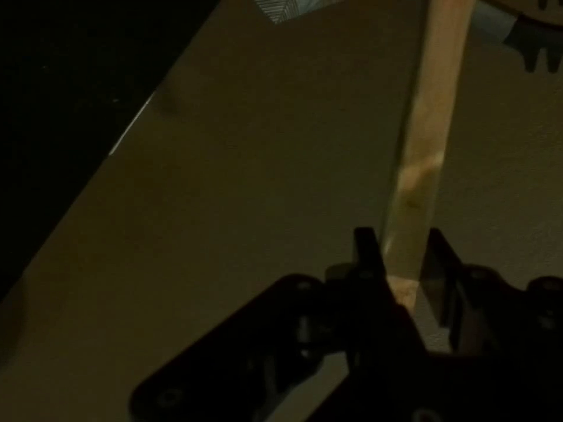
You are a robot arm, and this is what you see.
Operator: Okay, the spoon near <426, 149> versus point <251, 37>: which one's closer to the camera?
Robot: The spoon near <426, 149> is nearer the lens.
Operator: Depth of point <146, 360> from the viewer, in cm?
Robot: About 62.5 centimeters.
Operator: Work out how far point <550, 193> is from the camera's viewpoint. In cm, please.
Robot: Point <550, 193> sits about 37.6 centimeters away.
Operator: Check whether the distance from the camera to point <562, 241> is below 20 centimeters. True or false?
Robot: false
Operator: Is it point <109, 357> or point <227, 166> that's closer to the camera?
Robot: The closer one is point <227, 166>.
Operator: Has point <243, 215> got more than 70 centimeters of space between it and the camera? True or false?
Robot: false
